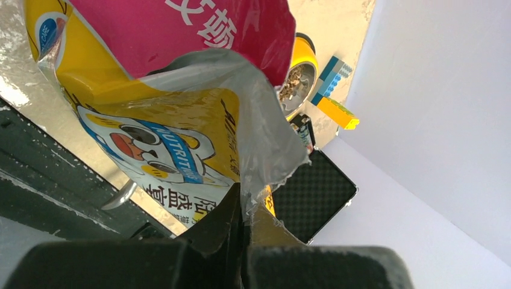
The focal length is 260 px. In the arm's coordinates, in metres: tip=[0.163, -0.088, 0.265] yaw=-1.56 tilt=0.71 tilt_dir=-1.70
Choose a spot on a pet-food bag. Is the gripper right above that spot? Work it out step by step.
Pet-food bag: pixel (178, 78)
Spot straight below the gripper: (218, 159)
Offset right in the image: about -0.007 m
Offset up in the image: about 0.061 m
Image right, in the arm's axes = (cos(yaw), sin(yaw)) = (cos(-1.56), sin(-1.56)) = (0.011, -1.000)
Image up, in the arm's axes = (-sin(yaw), cos(yaw)) = (1.000, 0.011)
Move = offset right * image right + offset up * image up = -0.007 * (0.011, -1.000) + 0.061 * (1.000, 0.011) = (0.061, 0.008) m
New position = tip + move = (0.163, -0.088) + (0.061, 0.008) = (0.224, -0.080) m
Length of the move = sqrt(0.061^2 + 0.008^2) = 0.062 m
Lined up (within 0.02 m)? 0.062 >= 0.02, so no
